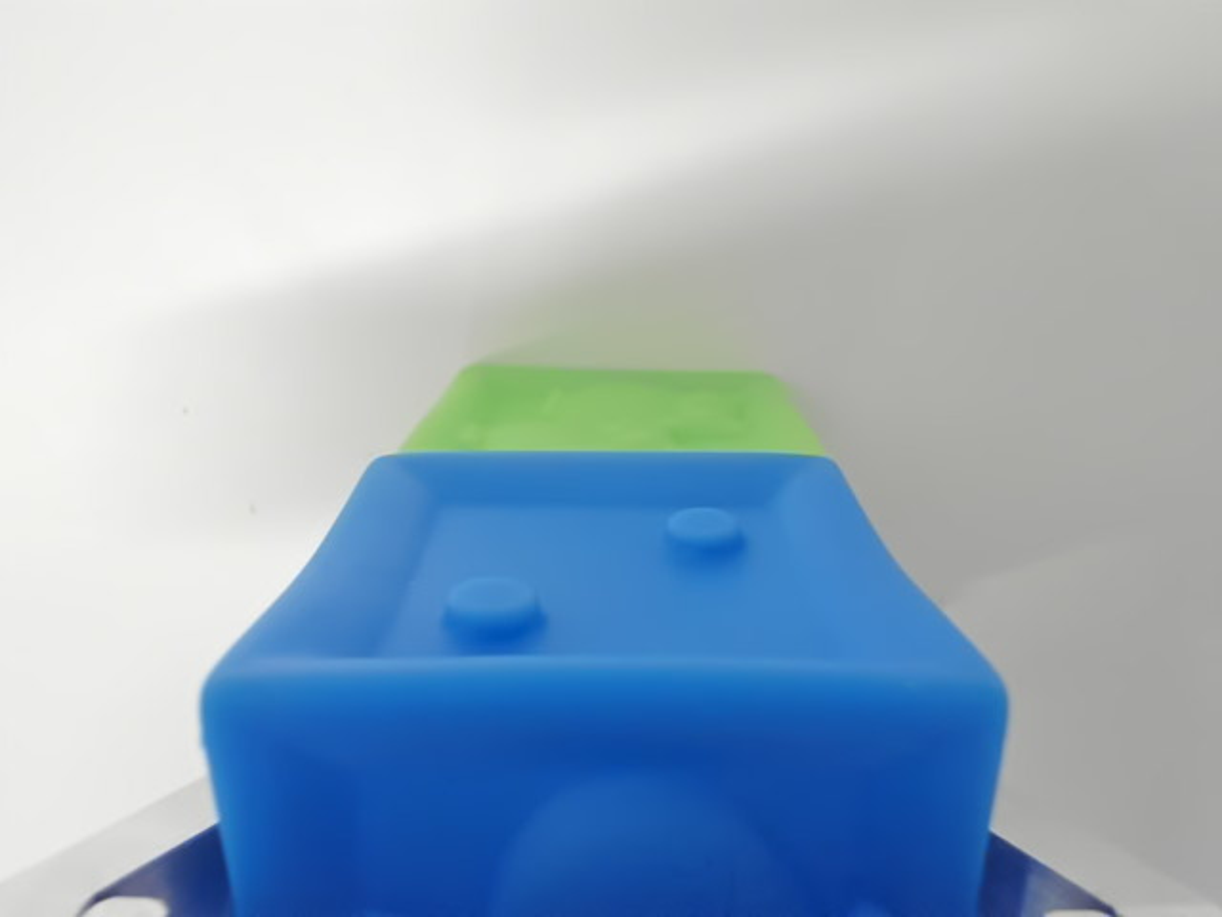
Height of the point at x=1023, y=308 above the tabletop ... 0 mm
